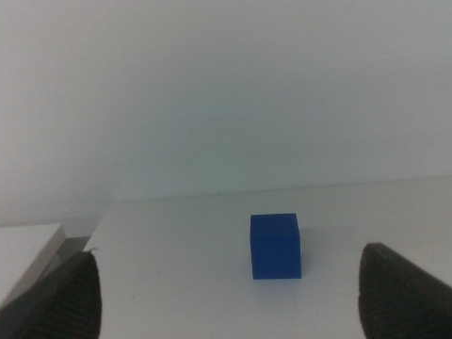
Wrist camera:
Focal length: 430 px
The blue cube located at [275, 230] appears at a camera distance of 17.4 in.
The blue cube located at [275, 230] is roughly 1.9 in across.
